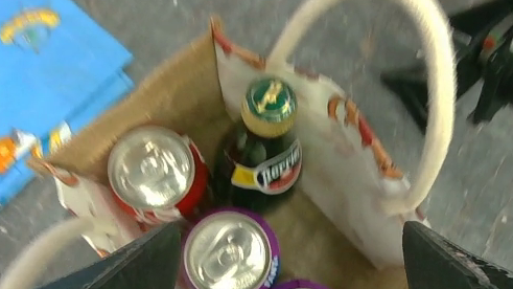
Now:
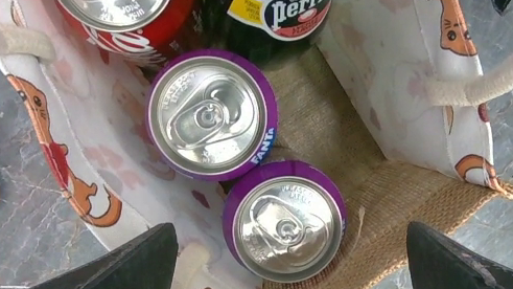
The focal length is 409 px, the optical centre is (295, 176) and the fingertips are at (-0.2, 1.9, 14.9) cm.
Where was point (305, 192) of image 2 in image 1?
out of view
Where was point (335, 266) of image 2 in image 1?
out of view
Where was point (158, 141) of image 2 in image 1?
[193, 281]
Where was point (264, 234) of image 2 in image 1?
out of view
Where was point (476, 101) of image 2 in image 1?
[412, 207]
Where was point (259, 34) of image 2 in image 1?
[255, 192]
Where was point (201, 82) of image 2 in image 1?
[219, 232]
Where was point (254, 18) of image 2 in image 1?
[250, 182]
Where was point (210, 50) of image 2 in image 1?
[222, 209]
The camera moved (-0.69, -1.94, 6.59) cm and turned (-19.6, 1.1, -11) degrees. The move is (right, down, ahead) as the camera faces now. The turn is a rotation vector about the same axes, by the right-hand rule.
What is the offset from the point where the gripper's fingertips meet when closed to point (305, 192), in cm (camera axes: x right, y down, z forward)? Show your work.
Match in image 1: out of view, so can't triangulate
Depth by eye ≈ 19.6 cm
Right of the camera = (x − centre x) × depth / focal length = (305 − 295) × 19.6 / 409 = 0.5 cm
Down from the camera = (y − centre y) × depth / focal length = (192 − 176) × 19.6 / 409 = 0.8 cm
Offset = (right, down, depth) − fingertips = (0.5, 0.8, 19.6) − (-0.2, 1.9, 14.9) = (0.7, -1.1, 4.7) cm
Would the fingertips close on that exact spot? no
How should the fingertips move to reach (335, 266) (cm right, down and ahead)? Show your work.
Match in image 1: out of view, so can't triangulate
Depth by eye ≈ 20.3 cm
Right of the camera = (x − centre x) × depth / focal length = (335 − 295) × 20.3 / 409 = 2.0 cm
Down from the camera = (y − centre y) × depth / focal length = (266 − 176) × 20.3 / 409 = 4.5 cm
Offset = (right, down, depth) − fingertips = (2.0, 4.5, 20.3) − (-0.2, 1.9, 14.9) = (2.2, 2.6, 5.4) cm
Would the fingertips close on that exact spot? no
